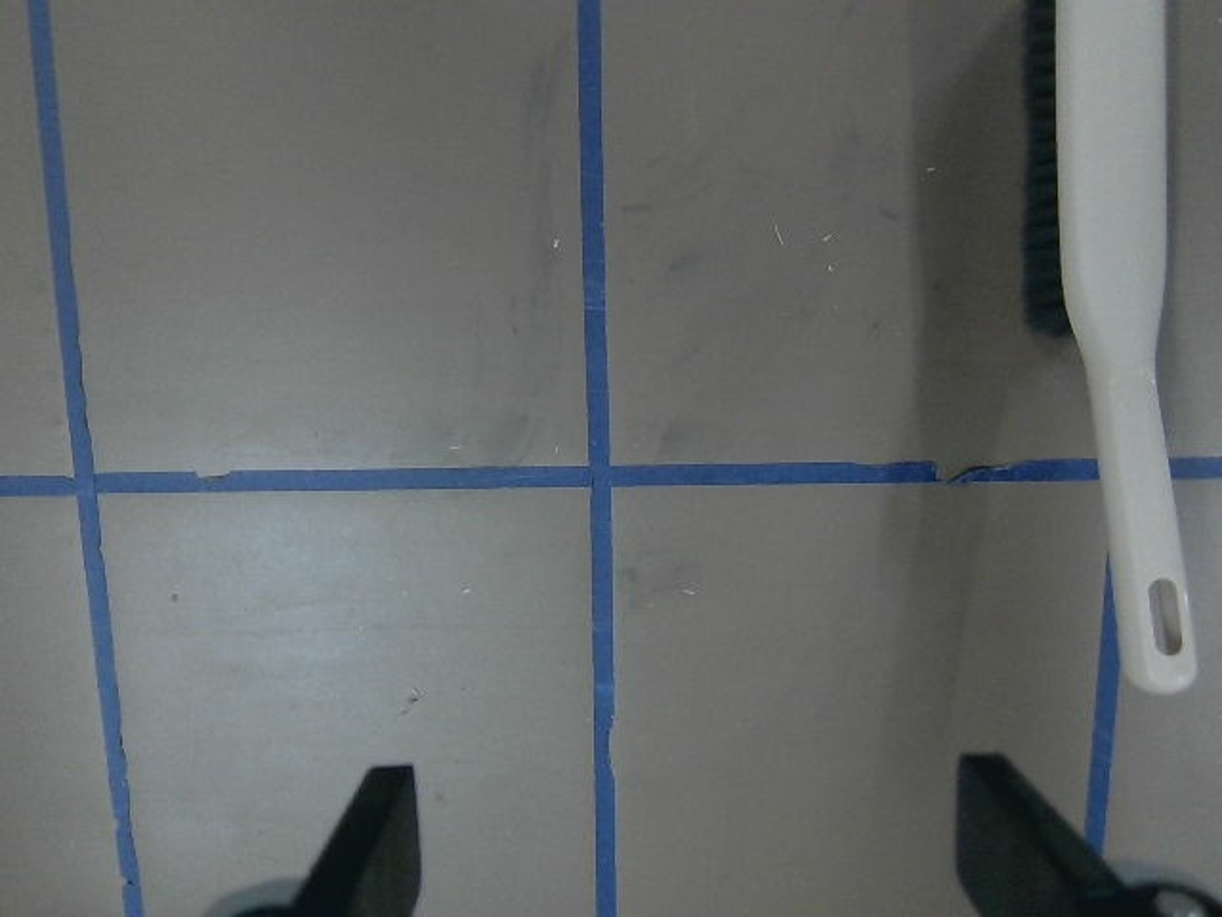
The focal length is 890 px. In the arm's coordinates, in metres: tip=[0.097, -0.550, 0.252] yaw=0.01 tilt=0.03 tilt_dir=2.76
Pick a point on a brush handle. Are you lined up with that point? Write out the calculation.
Brush handle: at (1135, 469)
Going straight down, the gripper lands at: (662, 535)
Gap right in the picture ≈ 0.177 m
Gap up in the picture ≈ 0.035 m
Picture right, in the arm's axes = (cos(yaw), sin(yaw)) = (cos(0.01), sin(0.01)) = (1.000, 0.010)
Picture up, in the arm's axes = (-sin(yaw), cos(yaw)) = (-0.010, 1.000)
Move = gap right * picture right + gap up * picture up = 0.177 * (1.000, 0.010) + 0.035 * (-0.010, 1.000) = (0.177, 0.037) m
New position = tip + move = (0.097, -0.550) + (0.177, 0.037) = (0.274, -0.513) m
Distance to move = sqrt(0.177^2 + 0.037^2) = 0.181 m
Lined up (within 0.02 m)? 0.181 >= 0.02, so no
